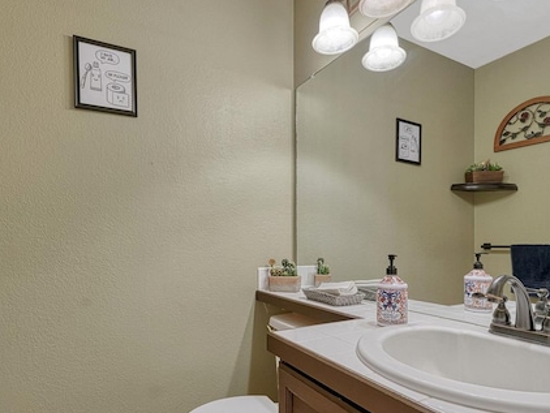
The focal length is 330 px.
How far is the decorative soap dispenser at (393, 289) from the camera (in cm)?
97.3
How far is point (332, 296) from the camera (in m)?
1.312
